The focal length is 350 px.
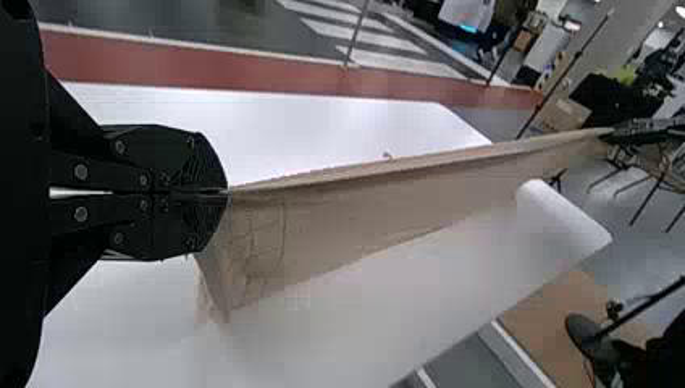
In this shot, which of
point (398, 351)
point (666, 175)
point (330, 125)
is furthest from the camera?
point (666, 175)

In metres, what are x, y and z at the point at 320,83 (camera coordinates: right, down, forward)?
(-0.201, -0.998, 3.194)

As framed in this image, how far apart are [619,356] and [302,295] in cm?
167.4

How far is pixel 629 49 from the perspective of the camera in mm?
4893

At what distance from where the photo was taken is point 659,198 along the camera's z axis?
3.85m

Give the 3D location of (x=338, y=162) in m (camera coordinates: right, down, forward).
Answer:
(-0.008, -0.055, 0.643)

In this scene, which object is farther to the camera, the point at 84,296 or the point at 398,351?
the point at 398,351

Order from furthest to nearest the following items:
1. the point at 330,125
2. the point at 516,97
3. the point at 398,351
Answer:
the point at 516,97
the point at 330,125
the point at 398,351

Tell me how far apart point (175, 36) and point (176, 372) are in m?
3.30

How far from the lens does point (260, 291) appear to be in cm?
37.2

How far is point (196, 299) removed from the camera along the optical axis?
0.35 m

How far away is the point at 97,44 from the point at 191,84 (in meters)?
0.73

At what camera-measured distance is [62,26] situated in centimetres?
244.2

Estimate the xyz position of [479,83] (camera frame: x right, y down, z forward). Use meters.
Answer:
(2.131, -1.710, 5.451)

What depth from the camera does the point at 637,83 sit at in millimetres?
4073

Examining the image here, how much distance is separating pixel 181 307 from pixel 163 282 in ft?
0.12

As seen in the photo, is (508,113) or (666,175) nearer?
(666,175)

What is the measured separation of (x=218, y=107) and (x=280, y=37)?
362.0cm

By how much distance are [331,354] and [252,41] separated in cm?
369.1

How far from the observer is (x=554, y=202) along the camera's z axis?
2.693ft

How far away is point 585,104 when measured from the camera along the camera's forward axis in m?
4.36

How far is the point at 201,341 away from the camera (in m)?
0.32

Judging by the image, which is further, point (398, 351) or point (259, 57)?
point (259, 57)
